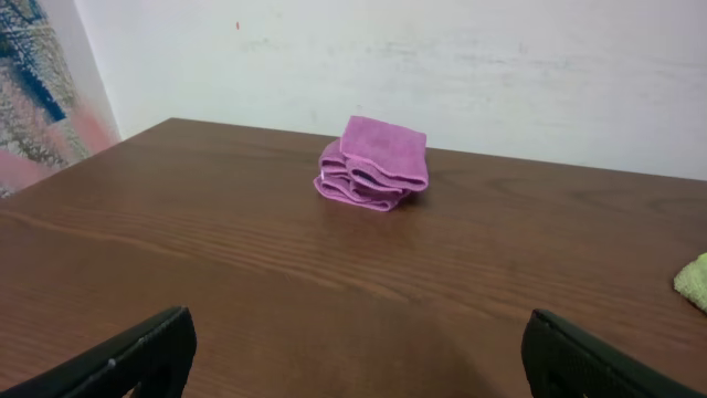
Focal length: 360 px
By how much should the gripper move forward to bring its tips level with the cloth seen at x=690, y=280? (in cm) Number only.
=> 19.4
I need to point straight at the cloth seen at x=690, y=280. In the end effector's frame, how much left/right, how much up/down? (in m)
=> right: 0.312, down: 0.140
